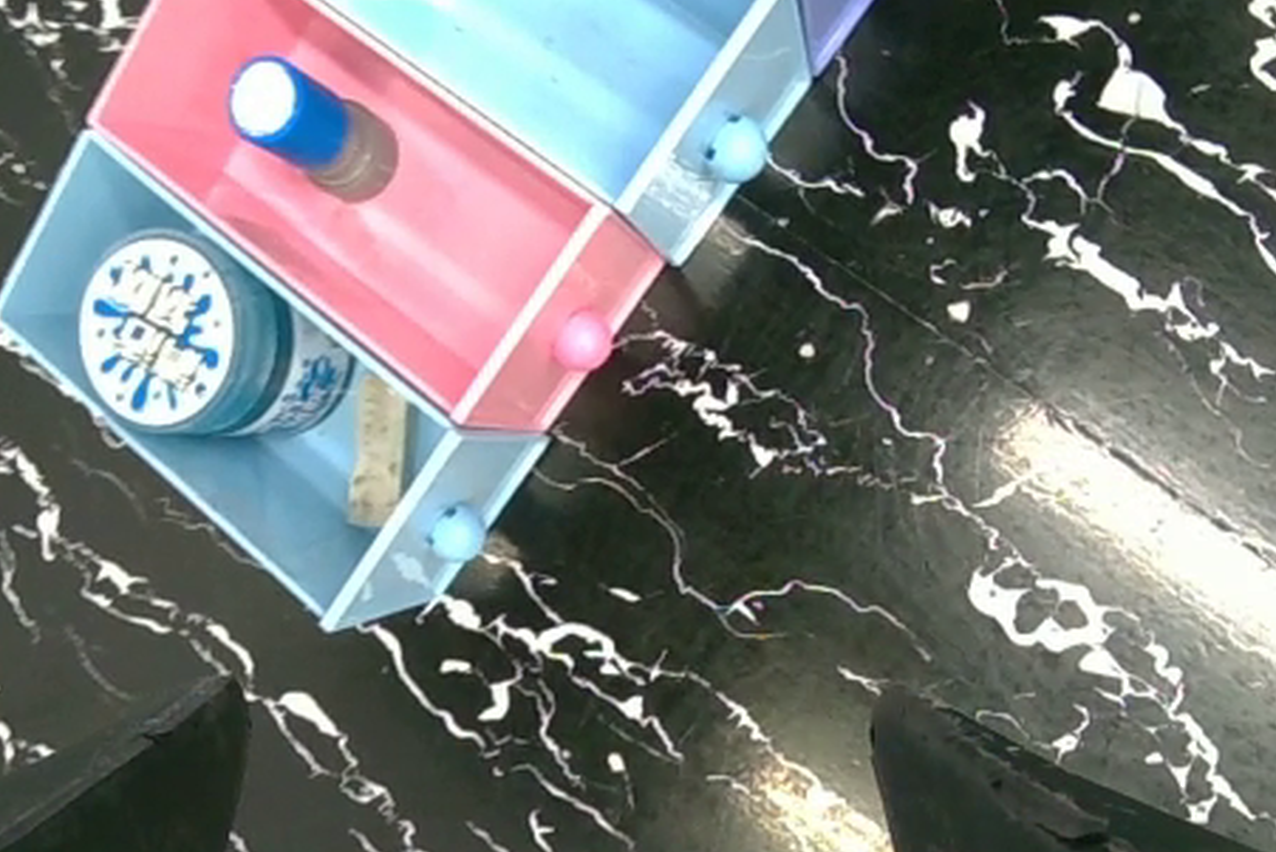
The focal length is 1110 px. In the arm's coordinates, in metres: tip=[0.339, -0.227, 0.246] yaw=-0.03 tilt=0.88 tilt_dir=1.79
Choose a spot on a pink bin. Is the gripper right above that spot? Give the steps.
Pink bin: pixel (485, 273)
Where the gripper would land: (760, 605)
Gap right in the image ≈ -0.096 m
Gap up in the image ≈ 0.114 m
Image right, in the arm's axes = (cos(yaw), sin(yaw)) = (cos(-0.03), sin(-0.03)) = (1.000, -0.030)
Image up, in the arm's axes = (-sin(yaw), cos(yaw)) = (0.030, 1.000)
Move = gap right · image right + gap up · image up = -0.096 · (1.000, -0.030) + 0.114 · (0.030, 1.000) = (-0.093, 0.117) m
New position = tip + move = (0.339, -0.227) + (-0.093, 0.117) = (0.246, -0.110) m
Length of the move = √((-0.093)² + 0.117²) = 0.149 m
Lined up (within 0.02 m)? 0.149 ≥ 0.02, so no
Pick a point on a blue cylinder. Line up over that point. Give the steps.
Blue cylinder: pixel (281, 108)
Where the gripper would land: (760, 605)
Gap right in the image ≈ -0.140 m
Gap up in the image ≈ 0.153 m
Image right, in the arm's axes = (cos(yaw), sin(yaw)) = (cos(-0.03), sin(-0.03)) = (1.000, -0.030)
Image up, in the arm's axes = (-sin(yaw), cos(yaw)) = (0.030, 1.000)
Move = gap right · image right + gap up · image up = -0.140 · (1.000, -0.030) + 0.153 · (0.030, 1.000) = (-0.135, 0.157) m
New position = tip + move = (0.339, -0.227) + (-0.135, 0.157) = (0.204, -0.070) m
Length of the move = √((-0.135)² + 0.157²) = 0.207 m
Lined up before moving (within 0.02 m)? 0.207 ≥ 0.02, so no
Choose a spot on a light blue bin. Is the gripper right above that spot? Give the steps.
Light blue bin: pixel (275, 491)
Where the gripper would land: (760, 605)
Gap right in the image ≈ -0.166 m
Gap up in the image ≈ 0.037 m
Image right, in the arm's axes = (cos(yaw), sin(yaw)) = (cos(-0.03), sin(-0.03)) = (1.000, -0.030)
Image up, in the arm's axes = (-sin(yaw), cos(yaw)) = (0.030, 1.000)
Move = gap right · image right + gap up · image up = -0.166 · (1.000, -0.030) + 0.037 · (0.030, 1.000) = (-0.165, 0.042) m
New position = tip + move = (0.339, -0.227) + (-0.165, 0.042) = (0.174, -0.185) m
Length of the move = √((-0.165)² + 0.042²) = 0.170 m
Lined up (within 0.02 m)? 0.170 ≥ 0.02, so no
